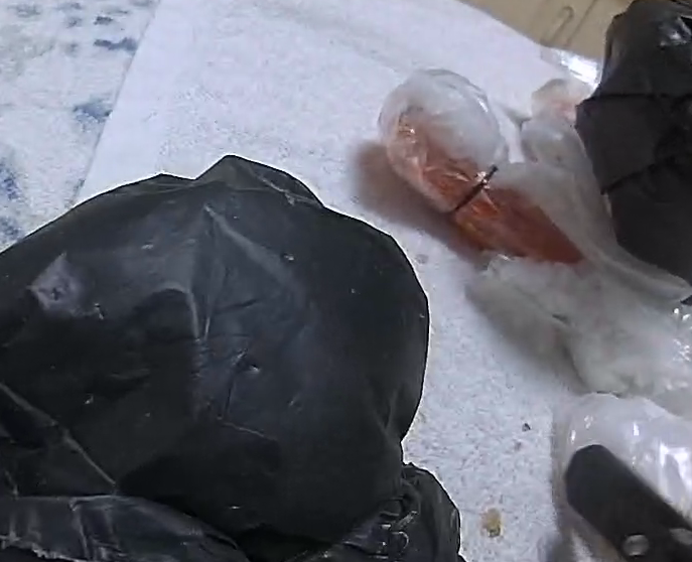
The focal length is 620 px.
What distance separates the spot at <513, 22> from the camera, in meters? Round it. about 0.94 m
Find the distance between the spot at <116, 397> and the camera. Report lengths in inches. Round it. about 3 in
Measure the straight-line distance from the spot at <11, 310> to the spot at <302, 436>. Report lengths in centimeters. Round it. about 4 cm
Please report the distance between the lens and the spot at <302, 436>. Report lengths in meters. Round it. about 0.08 m
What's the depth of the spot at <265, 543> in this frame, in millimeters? about 75 mm
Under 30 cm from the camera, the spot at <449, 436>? yep
